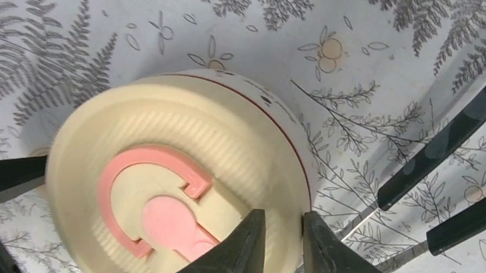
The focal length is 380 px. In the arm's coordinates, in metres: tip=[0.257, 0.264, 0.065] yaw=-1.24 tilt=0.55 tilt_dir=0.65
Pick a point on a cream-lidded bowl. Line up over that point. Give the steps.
Cream-lidded bowl: pixel (180, 152)
Where the gripper would land: (282, 218)
Offset right in the picture ≈ -0.041 m
Offset up in the picture ≈ 0.026 m
Picture right, in the arm's axes = (cos(yaw), sin(yaw)) = (cos(-1.24), sin(-1.24)) = (0.325, -0.946)
Picture up, in the arm's axes = (-sin(yaw), cos(yaw)) = (0.946, 0.325)
Move = offset right * picture right + offset up * picture up = -0.041 * (0.325, -0.946) + 0.026 * (0.946, 0.325) = (0.011, 0.047) m
New position = tip + move = (0.257, 0.264) + (0.011, 0.047) = (0.268, 0.311) m
Distance to move = sqrt(0.011^2 + 0.047^2) = 0.048 m
Lined up to begin with (within 0.02 m)? 0.048 >= 0.02, so no
